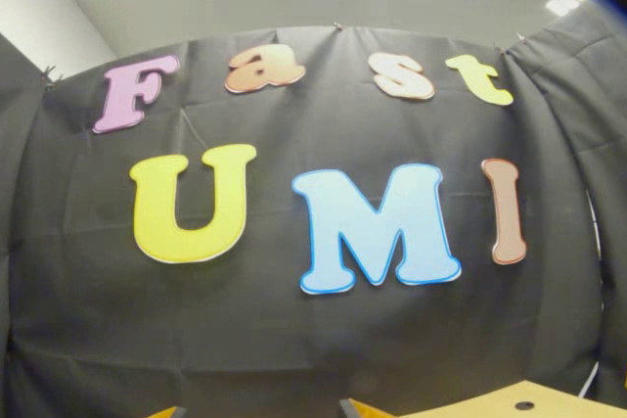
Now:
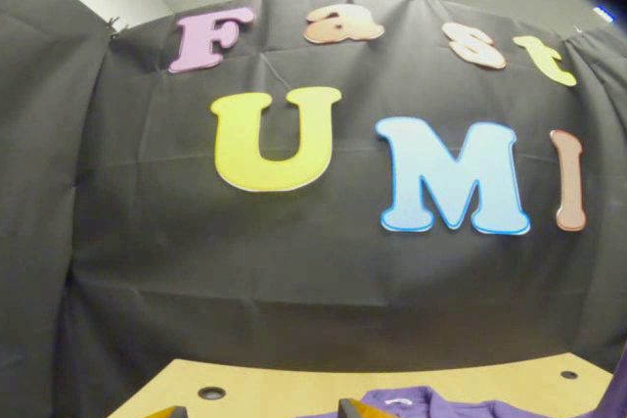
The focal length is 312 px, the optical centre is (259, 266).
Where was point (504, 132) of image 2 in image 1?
[429, 172]
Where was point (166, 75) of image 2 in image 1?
[91, 136]
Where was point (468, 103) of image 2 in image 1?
[390, 144]
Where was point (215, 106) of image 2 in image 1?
[134, 171]
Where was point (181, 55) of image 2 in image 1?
[105, 113]
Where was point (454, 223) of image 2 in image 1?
[377, 279]
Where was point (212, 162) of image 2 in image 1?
[131, 233]
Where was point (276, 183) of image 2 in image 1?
[192, 253]
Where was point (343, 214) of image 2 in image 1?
[263, 279]
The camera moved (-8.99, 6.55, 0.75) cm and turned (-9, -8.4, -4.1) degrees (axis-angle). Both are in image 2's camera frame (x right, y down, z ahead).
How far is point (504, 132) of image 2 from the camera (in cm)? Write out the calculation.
Match in image 1: (429, 172)
Lens distortion: too large to triangulate
Depth ≈ 57.2 cm
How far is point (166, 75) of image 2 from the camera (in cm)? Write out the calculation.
Match in image 1: (91, 136)
Lens distortion: too large to triangulate
Depth ≈ 83.2 cm
